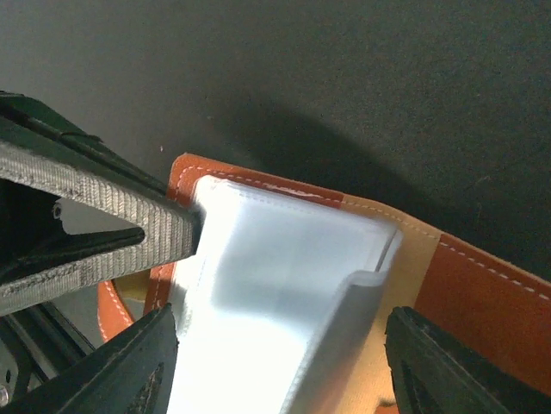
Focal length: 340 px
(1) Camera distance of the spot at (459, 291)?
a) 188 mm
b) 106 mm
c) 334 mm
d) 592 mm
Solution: b
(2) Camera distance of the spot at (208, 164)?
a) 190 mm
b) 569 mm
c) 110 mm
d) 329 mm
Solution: c
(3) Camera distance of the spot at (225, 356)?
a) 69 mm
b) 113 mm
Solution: b
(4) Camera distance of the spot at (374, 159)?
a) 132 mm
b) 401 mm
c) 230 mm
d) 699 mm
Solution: a
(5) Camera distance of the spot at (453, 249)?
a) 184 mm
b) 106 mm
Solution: b
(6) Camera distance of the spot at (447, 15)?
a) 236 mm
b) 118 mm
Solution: b
